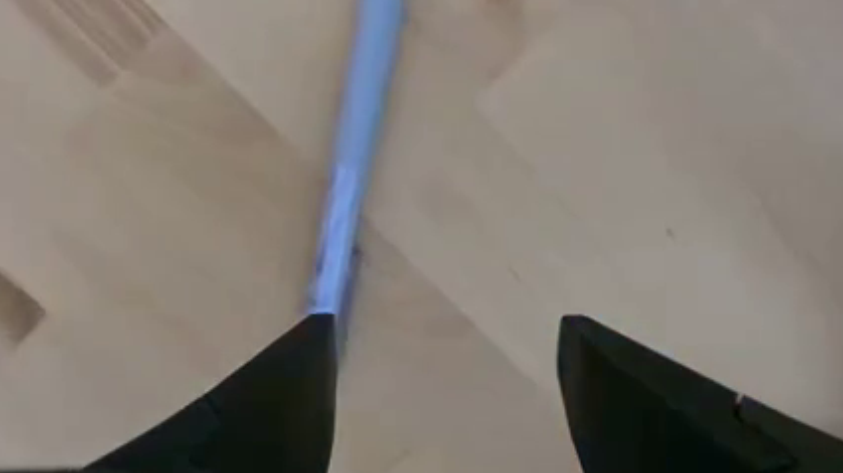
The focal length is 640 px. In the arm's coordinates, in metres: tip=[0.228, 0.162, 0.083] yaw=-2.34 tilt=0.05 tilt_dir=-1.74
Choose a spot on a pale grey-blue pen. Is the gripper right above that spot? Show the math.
Pale grey-blue pen: pixel (372, 60)
Where the gripper would land: (405, 188)
Error right in the image: about -0.010 m
Error up in the image: about 0.039 m
Image right, in the arm's axes = (cos(yaw), sin(yaw)) = (cos(-2.34), sin(-2.34)) = (-0.696, -0.718)
Image up, in the arm's axes = (-sin(yaw), cos(yaw)) = (0.718, -0.696)
Move = error right * image right + error up * image up = -0.010 * (-0.696, -0.718) + 0.039 * (0.718, -0.696) = (0.035, -0.020) m
Goal = tip + move = (0.228, 0.162) + (0.035, -0.020) = (0.263, 0.142) m
Length of the move = sqrt(0.035^2 + (-0.020)^2) = 0.040 m
Lined up (within 0.02 m)? 0.040 >= 0.02, so no
